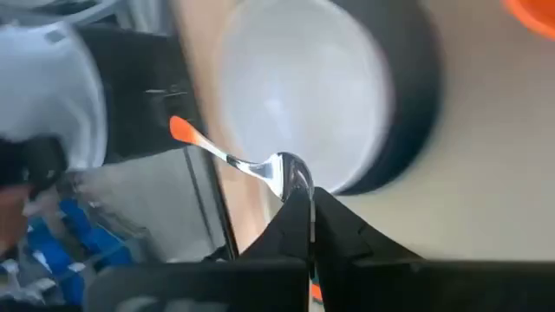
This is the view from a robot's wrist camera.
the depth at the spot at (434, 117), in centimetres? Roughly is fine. 21 centimetres
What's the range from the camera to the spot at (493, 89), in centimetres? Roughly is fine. 19 centimetres
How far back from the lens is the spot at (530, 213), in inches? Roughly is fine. 8 inches
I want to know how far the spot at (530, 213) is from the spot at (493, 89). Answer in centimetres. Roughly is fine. 9 centimetres
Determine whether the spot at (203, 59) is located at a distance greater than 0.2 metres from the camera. yes
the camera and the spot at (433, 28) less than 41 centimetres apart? yes
